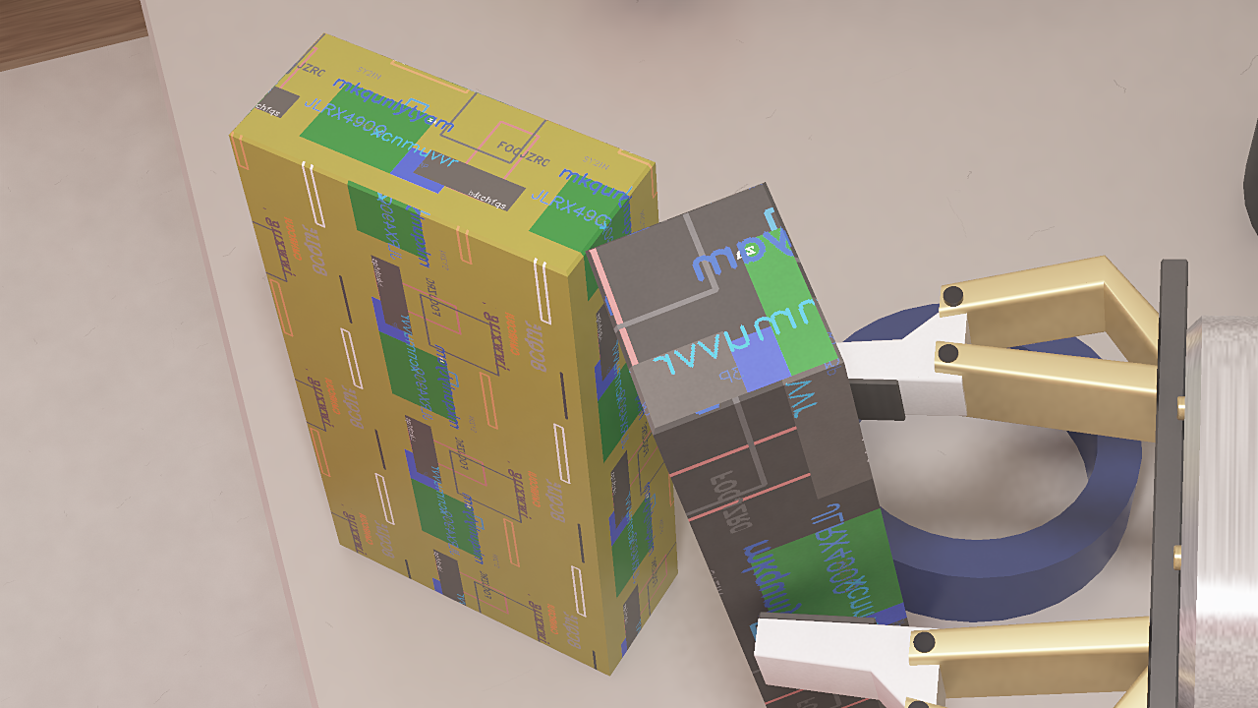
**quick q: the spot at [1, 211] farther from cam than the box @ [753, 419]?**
yes

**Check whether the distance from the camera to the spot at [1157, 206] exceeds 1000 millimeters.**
no

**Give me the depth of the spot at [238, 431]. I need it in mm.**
1762 millimeters

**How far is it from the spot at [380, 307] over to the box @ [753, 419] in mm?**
171 millimeters

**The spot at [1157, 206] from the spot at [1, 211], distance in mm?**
1390 millimeters

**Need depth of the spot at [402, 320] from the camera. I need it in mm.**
552 millimeters

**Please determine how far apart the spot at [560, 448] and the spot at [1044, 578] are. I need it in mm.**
161 millimeters

